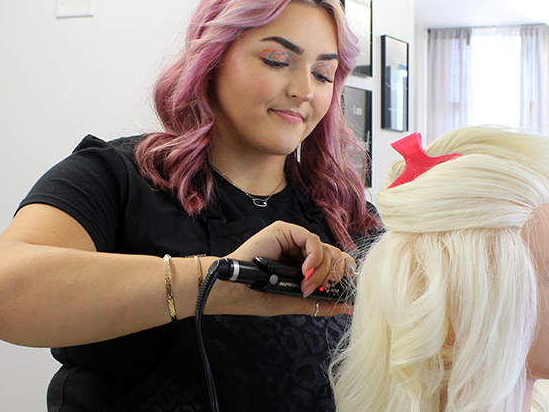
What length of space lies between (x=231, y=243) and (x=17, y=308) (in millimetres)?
341

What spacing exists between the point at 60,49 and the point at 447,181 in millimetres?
1690

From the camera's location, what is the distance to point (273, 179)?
1.42 m

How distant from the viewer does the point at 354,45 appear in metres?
1.46

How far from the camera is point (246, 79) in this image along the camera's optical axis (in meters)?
1.31

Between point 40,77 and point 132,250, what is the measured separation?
1401 mm

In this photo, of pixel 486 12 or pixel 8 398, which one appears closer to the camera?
pixel 8 398

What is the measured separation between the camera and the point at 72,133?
2492 mm

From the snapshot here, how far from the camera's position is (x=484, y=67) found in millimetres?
8231

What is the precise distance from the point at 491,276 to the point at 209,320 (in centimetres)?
41

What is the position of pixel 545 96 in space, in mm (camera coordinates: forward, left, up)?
(7964, -2424, 979)

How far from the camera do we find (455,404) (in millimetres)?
1050

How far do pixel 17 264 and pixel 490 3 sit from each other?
6.63 meters

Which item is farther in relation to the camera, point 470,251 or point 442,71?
point 442,71

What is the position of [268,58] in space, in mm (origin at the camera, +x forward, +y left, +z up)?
(1320, 8, 215)

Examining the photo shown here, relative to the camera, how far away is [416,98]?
8.44 m

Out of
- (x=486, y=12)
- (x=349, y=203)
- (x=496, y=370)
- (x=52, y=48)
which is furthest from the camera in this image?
(x=486, y=12)

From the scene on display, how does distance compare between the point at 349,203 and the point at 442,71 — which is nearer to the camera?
the point at 349,203

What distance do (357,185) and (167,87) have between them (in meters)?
0.36

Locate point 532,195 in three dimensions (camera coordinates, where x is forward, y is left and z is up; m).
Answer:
(1.07, -0.31, 0.01)

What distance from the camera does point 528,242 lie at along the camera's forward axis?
1082 mm

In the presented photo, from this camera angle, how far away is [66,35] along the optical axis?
249cm

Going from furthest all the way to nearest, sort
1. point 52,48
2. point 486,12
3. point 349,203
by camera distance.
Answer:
point 486,12 → point 52,48 → point 349,203
